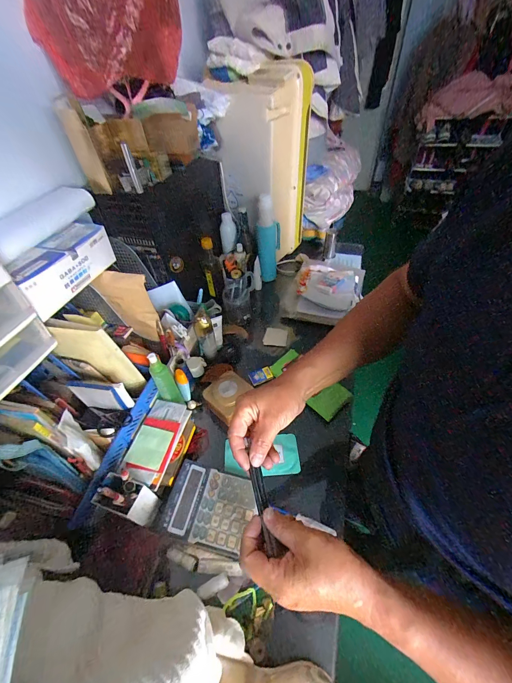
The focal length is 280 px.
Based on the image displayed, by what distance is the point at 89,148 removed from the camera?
586mm

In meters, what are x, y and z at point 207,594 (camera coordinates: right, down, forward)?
(-0.081, 0.417, 0.466)

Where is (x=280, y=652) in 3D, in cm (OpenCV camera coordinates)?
(3.8, 47.2, 42.9)

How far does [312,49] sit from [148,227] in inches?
28.79

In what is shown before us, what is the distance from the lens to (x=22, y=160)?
0.565 metres

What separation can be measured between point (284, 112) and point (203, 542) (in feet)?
3.524

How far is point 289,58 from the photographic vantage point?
2.728 ft

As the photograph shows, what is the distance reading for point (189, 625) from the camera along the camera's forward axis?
0.340 metres

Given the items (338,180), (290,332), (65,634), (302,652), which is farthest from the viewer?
(338,180)

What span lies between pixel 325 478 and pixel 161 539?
1.097ft

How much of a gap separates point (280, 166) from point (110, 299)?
674 mm

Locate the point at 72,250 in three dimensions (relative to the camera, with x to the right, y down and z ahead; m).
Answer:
(-0.343, -0.170, 0.527)

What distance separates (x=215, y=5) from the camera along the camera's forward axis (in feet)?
3.186

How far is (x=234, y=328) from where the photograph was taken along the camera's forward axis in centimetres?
90.7

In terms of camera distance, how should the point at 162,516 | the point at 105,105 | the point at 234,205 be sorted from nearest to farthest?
1. the point at 162,516
2. the point at 105,105
3. the point at 234,205

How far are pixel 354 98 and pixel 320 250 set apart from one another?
0.562 meters

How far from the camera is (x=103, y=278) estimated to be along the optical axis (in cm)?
62.2

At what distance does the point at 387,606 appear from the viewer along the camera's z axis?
0.263 metres

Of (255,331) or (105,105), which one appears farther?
(255,331)

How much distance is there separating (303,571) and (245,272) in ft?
2.697

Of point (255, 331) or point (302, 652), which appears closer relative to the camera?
point (302, 652)

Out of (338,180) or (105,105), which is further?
(338,180)

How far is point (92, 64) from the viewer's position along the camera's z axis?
1.748 feet
